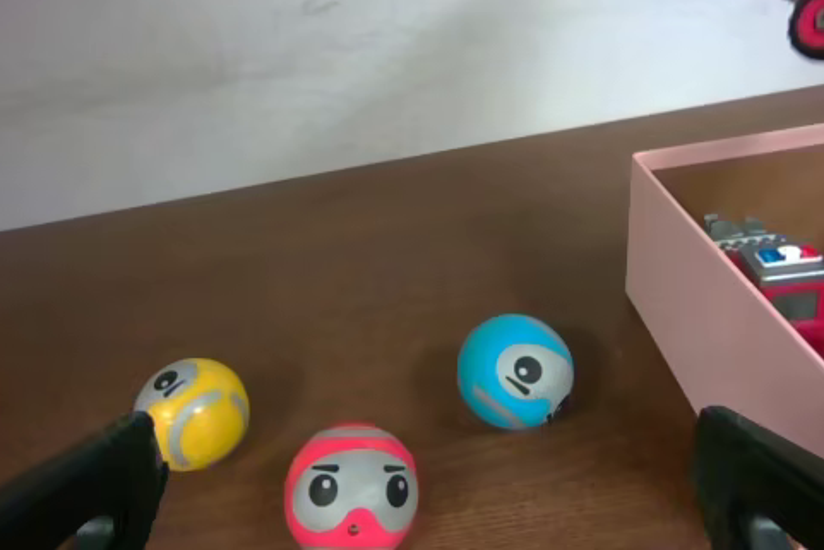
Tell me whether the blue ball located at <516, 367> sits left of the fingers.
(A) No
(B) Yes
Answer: (A)
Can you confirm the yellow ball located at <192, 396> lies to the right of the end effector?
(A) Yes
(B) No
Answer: (B)
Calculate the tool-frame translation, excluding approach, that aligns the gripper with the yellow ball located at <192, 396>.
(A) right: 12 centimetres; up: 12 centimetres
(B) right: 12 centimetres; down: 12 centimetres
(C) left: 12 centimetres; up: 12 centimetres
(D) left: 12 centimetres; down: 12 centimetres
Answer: (D)
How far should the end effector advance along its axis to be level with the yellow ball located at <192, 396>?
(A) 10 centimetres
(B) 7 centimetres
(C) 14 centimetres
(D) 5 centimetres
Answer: (C)
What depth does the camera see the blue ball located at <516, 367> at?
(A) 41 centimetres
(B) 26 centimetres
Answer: (B)
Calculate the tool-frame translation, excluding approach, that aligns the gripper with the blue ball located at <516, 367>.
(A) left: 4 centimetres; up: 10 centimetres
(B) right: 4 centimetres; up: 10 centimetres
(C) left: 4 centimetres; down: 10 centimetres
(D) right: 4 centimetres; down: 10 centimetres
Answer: (D)
